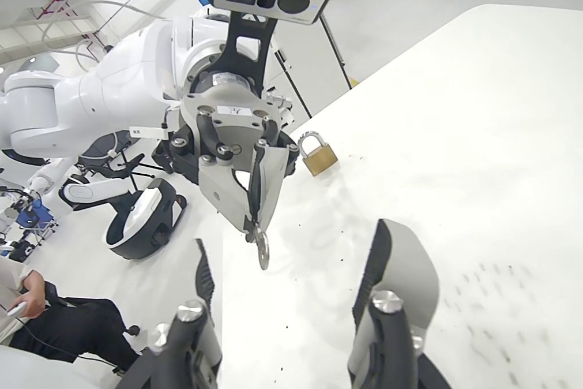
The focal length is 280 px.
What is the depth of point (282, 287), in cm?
32.2
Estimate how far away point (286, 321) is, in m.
0.289
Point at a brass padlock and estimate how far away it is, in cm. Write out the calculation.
Pixel: (322, 157)
Endpoints: (302, 159), (326, 143)
Apparent span = √((326 − 302)² + (159 − 143)²) = 29 px
True span ≈ 4.1 cm
Depth = focal length × true span / apparent span = 280 × 4.1 / 29 = 39.6 cm
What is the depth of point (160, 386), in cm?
6.5
